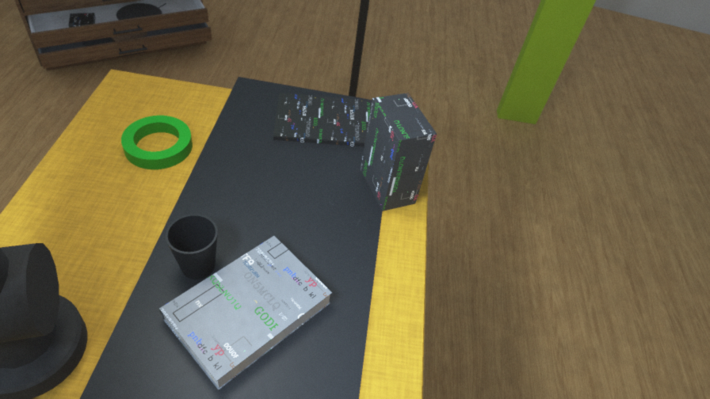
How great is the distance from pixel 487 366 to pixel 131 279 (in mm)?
1208

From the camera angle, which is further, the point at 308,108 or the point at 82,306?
the point at 308,108

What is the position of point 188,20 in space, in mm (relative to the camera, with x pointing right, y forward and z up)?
(-761, 2346, 815)

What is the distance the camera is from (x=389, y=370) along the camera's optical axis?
27.14 inches

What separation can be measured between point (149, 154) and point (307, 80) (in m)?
1.69

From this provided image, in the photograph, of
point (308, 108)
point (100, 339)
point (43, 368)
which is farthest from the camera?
point (308, 108)

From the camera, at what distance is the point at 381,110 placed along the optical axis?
31.17 inches

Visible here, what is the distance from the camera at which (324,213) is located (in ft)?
2.80

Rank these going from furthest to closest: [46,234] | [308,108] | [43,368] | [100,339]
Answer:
[308,108]
[46,234]
[100,339]
[43,368]

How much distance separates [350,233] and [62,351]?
1.398 feet

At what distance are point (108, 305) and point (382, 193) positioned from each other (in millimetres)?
440

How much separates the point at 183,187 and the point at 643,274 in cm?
175.2

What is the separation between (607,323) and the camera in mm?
1759

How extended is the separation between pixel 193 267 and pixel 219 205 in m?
0.15

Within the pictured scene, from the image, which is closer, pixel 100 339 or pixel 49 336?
pixel 49 336

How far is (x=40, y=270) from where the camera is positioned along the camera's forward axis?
22.21 inches

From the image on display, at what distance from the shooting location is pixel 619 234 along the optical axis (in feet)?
6.69

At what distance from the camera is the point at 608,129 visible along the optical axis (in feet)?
8.18

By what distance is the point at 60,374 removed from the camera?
2.029 feet

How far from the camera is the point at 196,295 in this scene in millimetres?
694

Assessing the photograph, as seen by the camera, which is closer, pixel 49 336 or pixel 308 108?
pixel 49 336

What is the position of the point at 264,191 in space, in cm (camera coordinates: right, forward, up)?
(-15.4, 87.1, 1.4)

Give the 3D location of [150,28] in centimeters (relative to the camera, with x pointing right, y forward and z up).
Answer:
(-91.0, 228.5, 76.2)
